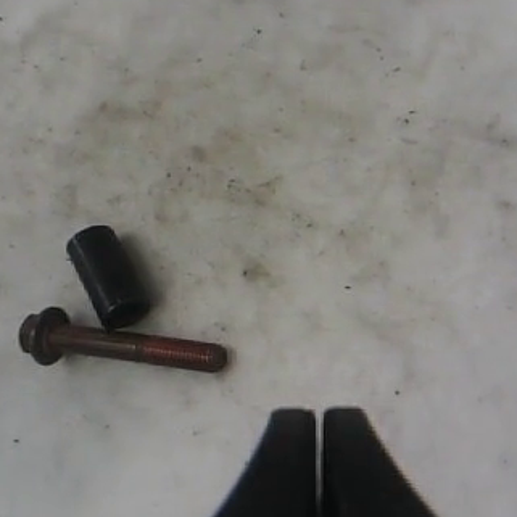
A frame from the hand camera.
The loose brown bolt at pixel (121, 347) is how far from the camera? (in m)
0.266
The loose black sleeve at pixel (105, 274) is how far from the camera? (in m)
0.271
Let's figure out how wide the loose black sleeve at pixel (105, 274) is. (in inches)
0.7
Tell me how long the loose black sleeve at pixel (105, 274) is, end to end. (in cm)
3.8
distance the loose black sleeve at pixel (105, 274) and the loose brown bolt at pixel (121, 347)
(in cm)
2.6
